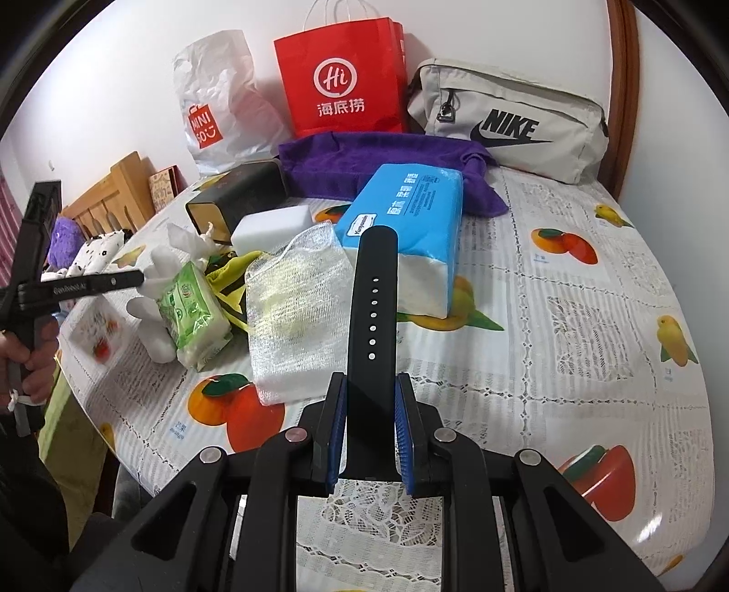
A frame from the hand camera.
What is the distance between the camera and point (458, 359) (inches)?

Looks like 7 in.

What is the distance between the camera and point (406, 125) (inches)?

Looks like 18 in.

What is the distance between the camera and point (443, 263) (inches)?

Looks like 7 in.

What is the distance between the camera and point (540, 134) (inches)?

Looks like 13 in.

What is the distance between the camera and point (478, 102) (inches)?

Looks like 13 in.

What is the distance between the camera and point (339, 386) (inches)?

Looks like 4 in.

How far into the scene is point (536, 135), counting from the camera (inches)?

Point (536, 135) sits about 13 in away.

How far is point (478, 102) away from point (339, 386) (inches)?

Somewhere around 18 in.

